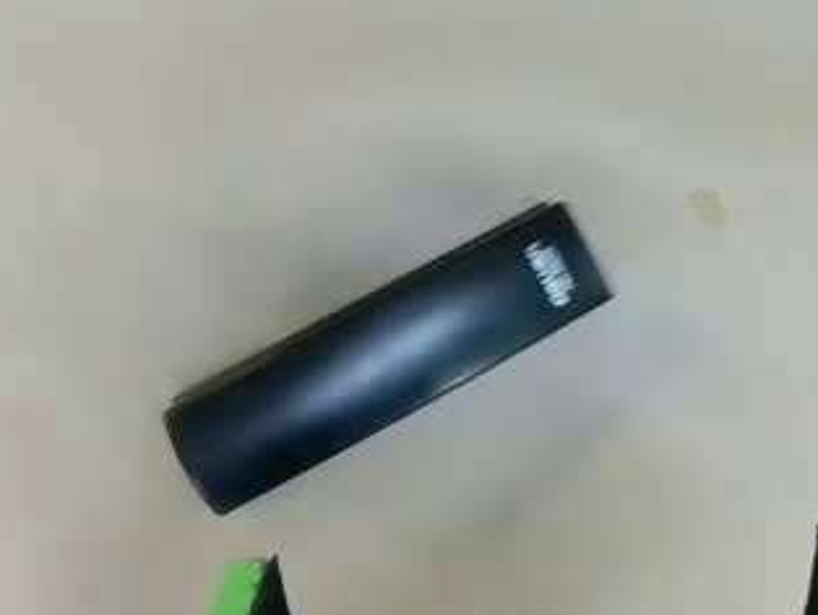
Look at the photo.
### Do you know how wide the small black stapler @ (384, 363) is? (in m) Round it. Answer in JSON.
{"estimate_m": 0.03}

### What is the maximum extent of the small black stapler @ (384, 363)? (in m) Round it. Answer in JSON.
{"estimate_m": 0.11}

